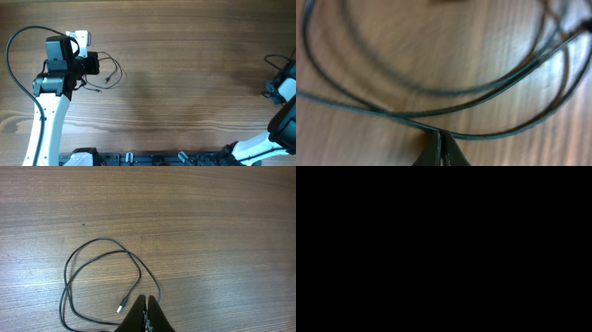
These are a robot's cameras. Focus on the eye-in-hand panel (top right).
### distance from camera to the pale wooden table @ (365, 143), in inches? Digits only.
4.0

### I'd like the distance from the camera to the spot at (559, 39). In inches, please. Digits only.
4.2

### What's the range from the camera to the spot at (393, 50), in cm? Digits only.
10.7

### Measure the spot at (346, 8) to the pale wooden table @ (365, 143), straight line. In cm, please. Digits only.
9.9

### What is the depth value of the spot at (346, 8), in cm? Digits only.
11.0

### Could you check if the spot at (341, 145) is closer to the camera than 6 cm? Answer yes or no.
No.

